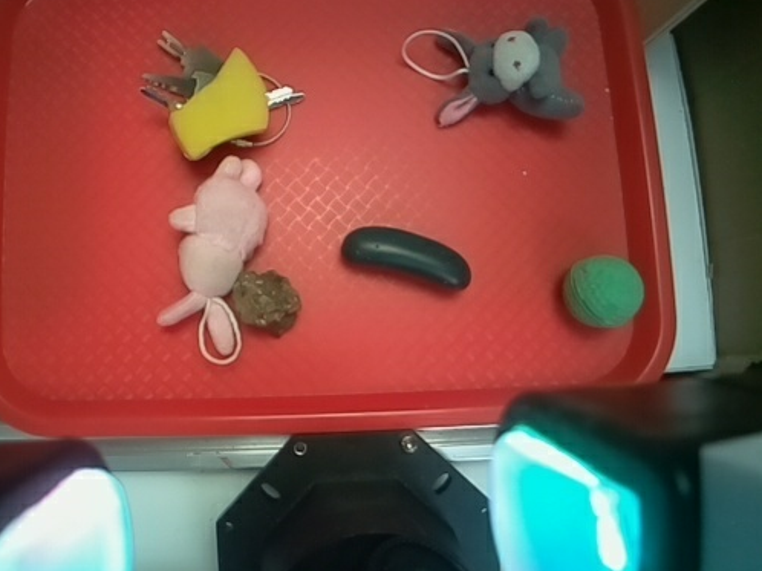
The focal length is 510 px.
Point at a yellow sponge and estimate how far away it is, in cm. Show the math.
Position in the image: (219, 106)
Opposite edges: (182, 151), (261, 78)
Apparent span = √((261 - 182)² + (151 - 78)²) = 108 px
Actual span ≈ 6.2 cm
Distance from the camera = focal length · actual span / apparent span = 510 · 6.2 / 108 = 29.3 cm
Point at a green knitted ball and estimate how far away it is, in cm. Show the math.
Position in the image: (603, 291)
Opposite edges: (562, 292), (644, 292)
Apparent span = 644 - 562 = 82 px
Actual span ≈ 4.5 cm
Distance from the camera = focal length · actual span / apparent span = 510 · 4.5 / 82 = 28.0 cm
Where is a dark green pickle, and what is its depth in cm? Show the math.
Position in the image: (404, 257)
Opposite edges: (343, 239), (470, 271)
Apparent span = √((470 - 343)² + (271 - 239)²) = 131 px
Actual span ≈ 7.5 cm
Distance from the camera = focal length · actual span / apparent span = 510 · 7.5 / 131 = 29.2 cm
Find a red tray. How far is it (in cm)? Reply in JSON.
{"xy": [311, 403], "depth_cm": 28.7}
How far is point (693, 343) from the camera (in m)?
0.305
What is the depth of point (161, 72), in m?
0.310
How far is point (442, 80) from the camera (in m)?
0.310
